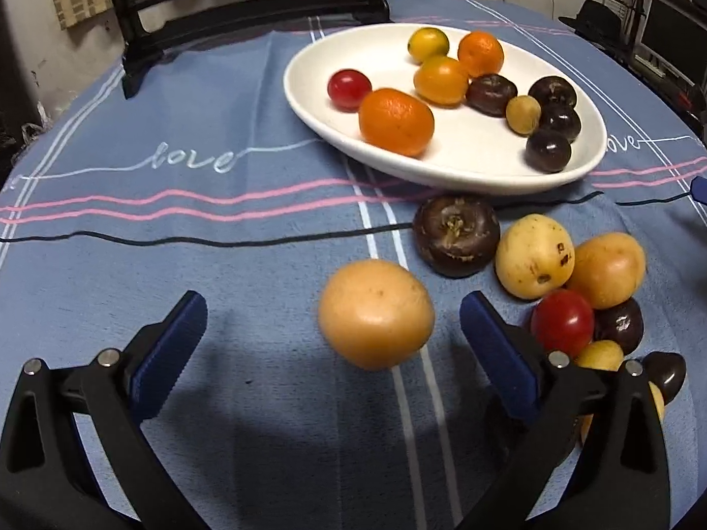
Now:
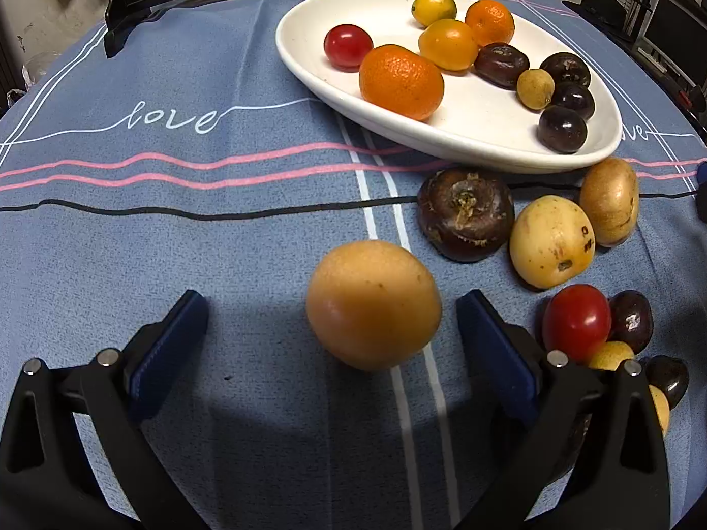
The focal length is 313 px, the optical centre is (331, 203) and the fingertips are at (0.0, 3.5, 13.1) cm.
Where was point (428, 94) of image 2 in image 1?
[419, 131]
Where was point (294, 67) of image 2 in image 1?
[300, 113]
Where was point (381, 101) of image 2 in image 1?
[378, 141]
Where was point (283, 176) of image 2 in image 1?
[295, 209]
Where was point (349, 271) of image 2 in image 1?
[354, 283]
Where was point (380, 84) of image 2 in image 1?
[376, 125]
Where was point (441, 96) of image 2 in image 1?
[432, 132]
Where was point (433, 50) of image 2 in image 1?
[427, 86]
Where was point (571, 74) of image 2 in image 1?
[556, 96]
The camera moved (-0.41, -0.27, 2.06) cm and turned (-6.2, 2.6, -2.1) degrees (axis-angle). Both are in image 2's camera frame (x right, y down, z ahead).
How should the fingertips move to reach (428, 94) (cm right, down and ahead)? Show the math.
In image 1: (419, 131)
Lens distortion: too large to triangulate
Depth ≈ 13.9 cm
Right of the camera ≈ 4.7 cm
Down from the camera ≈ -5.3 cm
From the fingertips = (right, down, depth) - fingertips = (4.7, -5.3, 13.9) - (0.0, 3.5, 13.1) = (4.7, -8.8, 0.8) cm
Would the fingertips close on that exact spot? no
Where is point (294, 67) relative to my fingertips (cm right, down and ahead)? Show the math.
In image 1: (300, 113)
Lens distortion: small
With the camera's turn undone = (300, 113) rotated by (6.2, -2.6, 2.1) degrees = (288, 73)
Parallax in x = 288 - 294 = -6 px, too small to triangulate
Depth ≈ 14.6 cm
Right of the camera ≈ -1.9 cm
Down from the camera ≈ -6.8 cm
From the fingertips = (right, down, depth) - fingertips = (-1.9, -6.8, 14.6) - (0.0, 3.5, 13.1) = (-1.9, -10.3, 1.5) cm
Would the fingertips close on that exact spot? no
